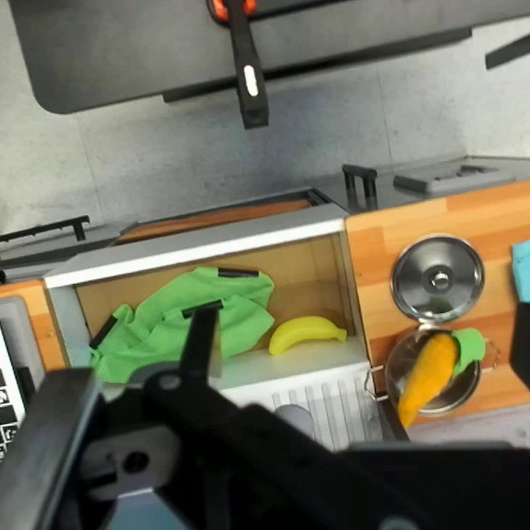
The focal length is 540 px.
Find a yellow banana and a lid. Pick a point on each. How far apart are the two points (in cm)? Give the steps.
Yellow banana: pixel (305, 328), depth ≈ 67.1 cm
Lid: pixel (439, 266), depth ≈ 55.7 cm
Difference in the image plane ≈ 15.4 cm
Depth difference = 67.1 − 55.7 = 11.4 cm
Straight-line distance = √(difference in the image plane² + depth difference²) = √(15.4² + 11.4²) = 19.2 cm
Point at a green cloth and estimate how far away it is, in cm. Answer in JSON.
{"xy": [145, 339], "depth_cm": 66.8}
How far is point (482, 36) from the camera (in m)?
1.094
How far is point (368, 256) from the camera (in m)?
0.562
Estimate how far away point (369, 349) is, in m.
0.586
